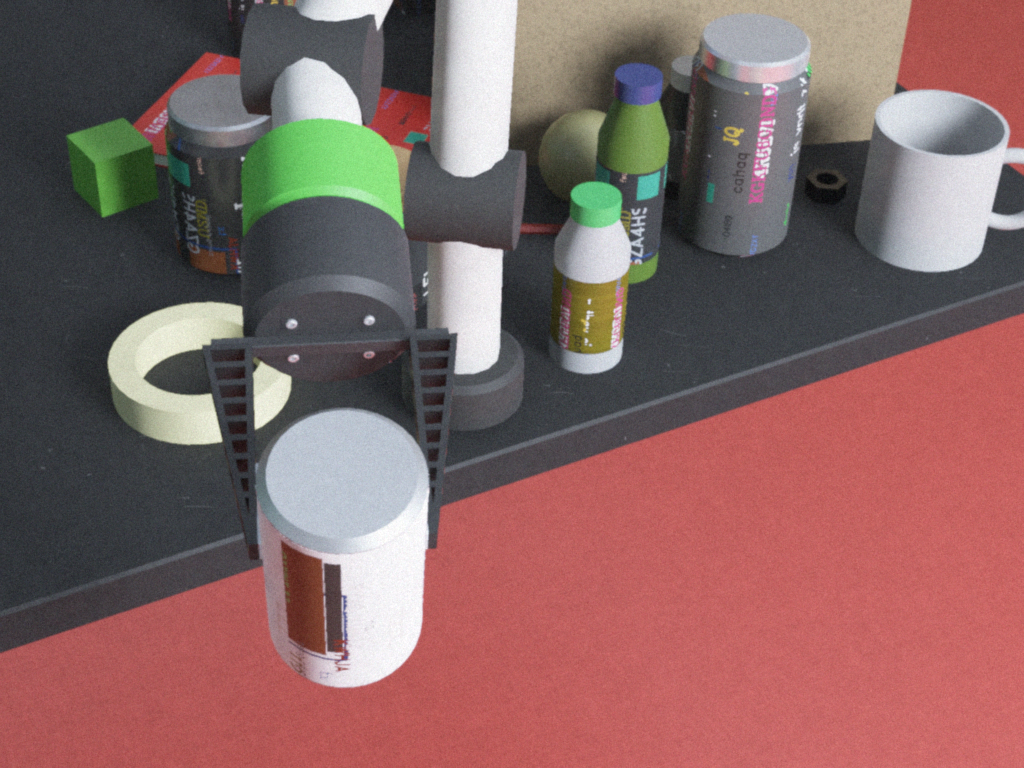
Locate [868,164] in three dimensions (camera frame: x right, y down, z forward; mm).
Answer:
(242, -149, 1198)

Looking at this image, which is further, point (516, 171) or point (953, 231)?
point (953, 231)

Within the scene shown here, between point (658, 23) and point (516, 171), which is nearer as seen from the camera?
point (516, 171)

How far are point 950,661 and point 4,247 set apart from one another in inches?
44.81

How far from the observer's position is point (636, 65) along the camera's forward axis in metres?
1.11

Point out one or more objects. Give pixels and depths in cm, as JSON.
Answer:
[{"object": "nut", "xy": [826, 186], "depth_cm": 125.4}, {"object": "bottle", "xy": [590, 282], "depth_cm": 105.8}]

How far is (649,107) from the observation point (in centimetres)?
110.7

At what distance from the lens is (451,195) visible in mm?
962

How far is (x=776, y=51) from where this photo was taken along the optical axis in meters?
1.12

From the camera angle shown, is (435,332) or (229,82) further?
(229,82)

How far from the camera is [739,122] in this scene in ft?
3.72

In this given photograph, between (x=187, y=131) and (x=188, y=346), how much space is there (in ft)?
0.44

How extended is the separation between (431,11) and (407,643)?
0.83m

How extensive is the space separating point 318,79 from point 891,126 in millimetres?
511

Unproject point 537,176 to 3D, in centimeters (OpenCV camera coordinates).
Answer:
(1.8, -15.0, 127.8)

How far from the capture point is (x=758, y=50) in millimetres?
1124

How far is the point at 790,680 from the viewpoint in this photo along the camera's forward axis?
6.102 feet

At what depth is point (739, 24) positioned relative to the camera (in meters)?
1.15
